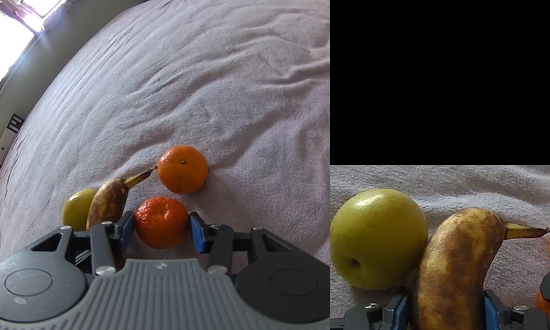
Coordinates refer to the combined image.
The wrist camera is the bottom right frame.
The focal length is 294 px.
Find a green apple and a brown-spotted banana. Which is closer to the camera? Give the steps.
Green apple: at (377, 250), depth ≈ 15.4 cm
Brown-spotted banana: at (455, 297), depth ≈ 12.9 cm
Comparison: 12.9 < 15.4
Answer: brown-spotted banana
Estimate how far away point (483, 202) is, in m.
0.238
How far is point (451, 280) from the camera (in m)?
0.134
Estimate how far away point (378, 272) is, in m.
0.157
